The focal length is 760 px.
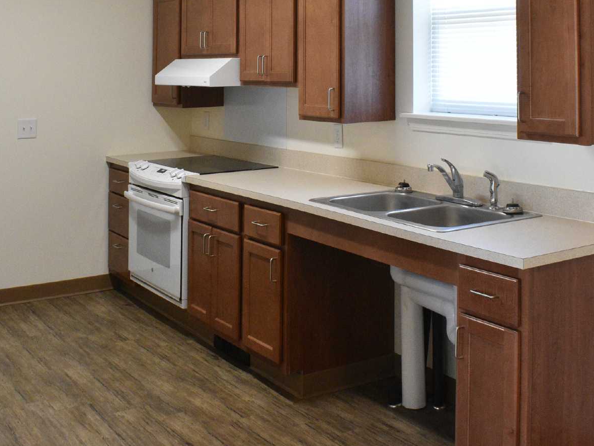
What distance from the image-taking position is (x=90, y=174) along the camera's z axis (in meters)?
4.87

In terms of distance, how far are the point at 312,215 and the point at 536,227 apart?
0.89m

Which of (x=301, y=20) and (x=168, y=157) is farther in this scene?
(x=168, y=157)

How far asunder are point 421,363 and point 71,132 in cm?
271

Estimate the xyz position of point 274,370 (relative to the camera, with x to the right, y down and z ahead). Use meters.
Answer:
(-0.11, 0.68, 3.56)

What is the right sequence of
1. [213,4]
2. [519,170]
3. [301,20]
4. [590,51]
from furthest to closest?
[213,4] → [301,20] → [519,170] → [590,51]

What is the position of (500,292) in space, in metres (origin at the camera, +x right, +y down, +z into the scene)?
(0.61, 0.21, 2.36)

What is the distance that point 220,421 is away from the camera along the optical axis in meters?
3.18

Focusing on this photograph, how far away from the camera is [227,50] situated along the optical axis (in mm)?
4149

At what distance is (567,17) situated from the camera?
2444 millimetres

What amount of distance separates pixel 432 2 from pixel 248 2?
1027 mm

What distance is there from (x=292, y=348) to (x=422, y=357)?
1.82 feet

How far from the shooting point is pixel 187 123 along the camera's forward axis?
524cm

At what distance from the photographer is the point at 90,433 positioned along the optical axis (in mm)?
3028

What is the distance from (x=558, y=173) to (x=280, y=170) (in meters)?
1.68

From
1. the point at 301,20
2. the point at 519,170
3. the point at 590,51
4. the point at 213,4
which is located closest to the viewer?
the point at 590,51

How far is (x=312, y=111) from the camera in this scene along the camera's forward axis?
3584mm

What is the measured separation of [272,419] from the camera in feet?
10.6

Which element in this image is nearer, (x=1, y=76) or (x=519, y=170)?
(x=519, y=170)

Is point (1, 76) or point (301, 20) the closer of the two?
point (301, 20)

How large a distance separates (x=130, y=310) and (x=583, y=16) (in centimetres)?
316

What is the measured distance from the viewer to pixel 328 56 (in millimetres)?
3432

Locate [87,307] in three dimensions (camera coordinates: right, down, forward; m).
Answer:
(-1.31, 0.53, 4.67)
